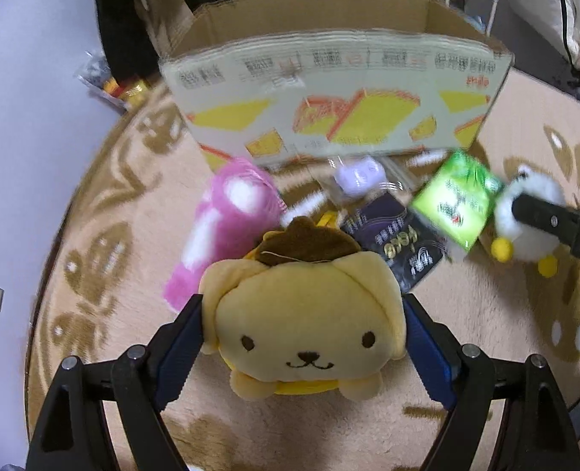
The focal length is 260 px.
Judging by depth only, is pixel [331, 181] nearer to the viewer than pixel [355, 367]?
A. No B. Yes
A
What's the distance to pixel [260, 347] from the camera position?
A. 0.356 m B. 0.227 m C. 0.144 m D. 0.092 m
D
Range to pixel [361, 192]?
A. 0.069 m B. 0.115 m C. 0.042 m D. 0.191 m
D
